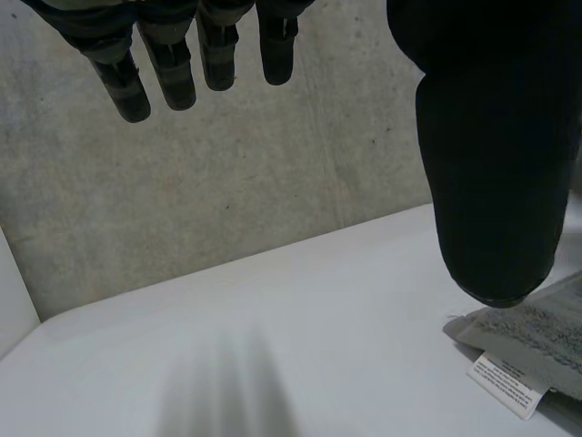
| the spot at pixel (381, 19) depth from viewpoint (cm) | 110.1 |
